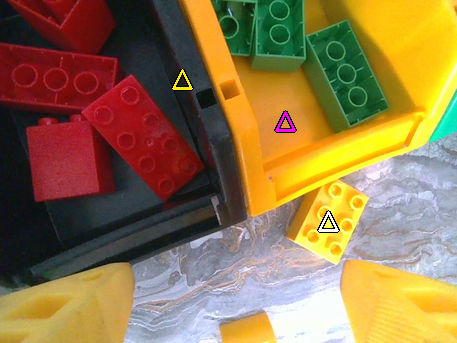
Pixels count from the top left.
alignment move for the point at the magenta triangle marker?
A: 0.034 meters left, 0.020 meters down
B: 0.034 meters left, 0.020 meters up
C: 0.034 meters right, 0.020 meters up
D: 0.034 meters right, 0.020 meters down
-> C
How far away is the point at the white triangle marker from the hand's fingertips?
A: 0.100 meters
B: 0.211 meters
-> A
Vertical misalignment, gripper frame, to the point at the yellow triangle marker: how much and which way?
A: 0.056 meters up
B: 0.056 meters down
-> A
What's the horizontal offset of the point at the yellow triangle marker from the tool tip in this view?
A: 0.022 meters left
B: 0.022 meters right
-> A
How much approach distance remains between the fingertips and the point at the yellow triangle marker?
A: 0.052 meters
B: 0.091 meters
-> A
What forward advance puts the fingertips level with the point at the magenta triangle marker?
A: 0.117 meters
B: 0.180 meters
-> A
